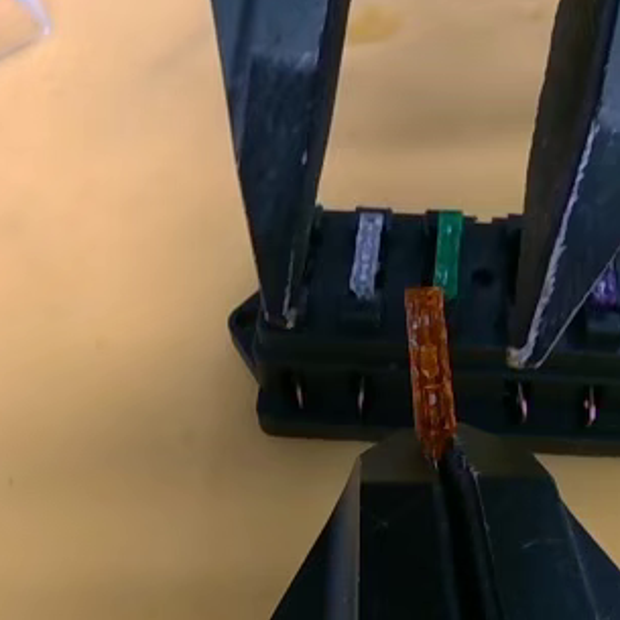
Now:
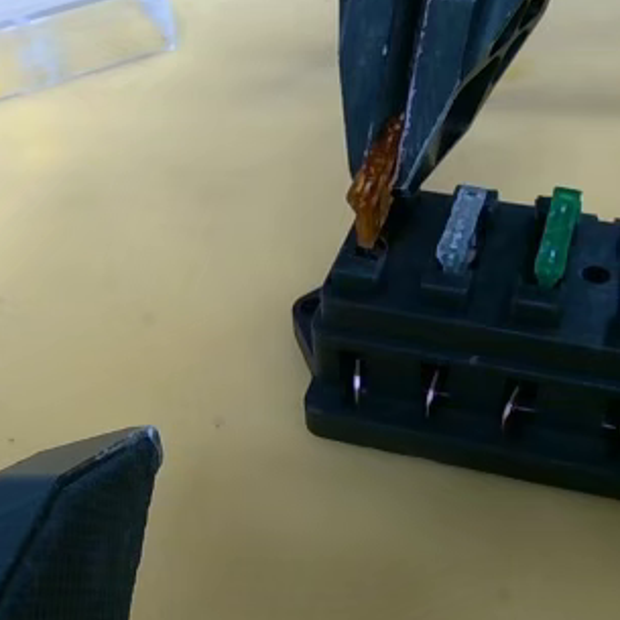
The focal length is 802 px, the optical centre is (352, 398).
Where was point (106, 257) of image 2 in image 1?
[42, 281]
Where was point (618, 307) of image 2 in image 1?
[502, 311]
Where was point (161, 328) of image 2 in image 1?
[112, 348]
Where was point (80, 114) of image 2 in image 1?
out of view
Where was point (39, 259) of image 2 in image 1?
out of view
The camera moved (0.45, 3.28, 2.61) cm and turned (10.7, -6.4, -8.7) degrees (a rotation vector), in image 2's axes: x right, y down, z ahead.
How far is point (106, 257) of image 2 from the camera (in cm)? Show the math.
Match in image 1: (42, 281)
Lens distortion: small
Without the rotation = (42, 281) rotated by (-10.7, 6.4, 8.7) degrees = (153, 396)
Disparity in y = 396 − 257 = 139 px
Pixels from centre = 396 − 398 = -2 px
Depth = (focal length × move down − pixels from centre × move ahead) / disparity = (802 × 3.28 − (-2) × 2.61) / 139 = (2630.56 − (-5.22)) / 139 = 2635.78 / 139 = 19.0 cm
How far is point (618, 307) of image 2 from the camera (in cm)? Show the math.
Match in image 1: (502, 311)
Lens distortion: small
Without the rotation = (502, 311) rotated by (-10.7, 6.4, 8.7) degrees = (597, 492)
Disparity in y = 492 − 307 = 185 px
Pixels from centre = 492 − 398 = 94 px
Depth = (focal length × move down − pixels from centre × move ahead) / disparity = (802 × 3.28 − 94 × 2.61) / 185 = (2630.56 − 245.34) / 185 = 2385.22 / 185 = 12.9 cm
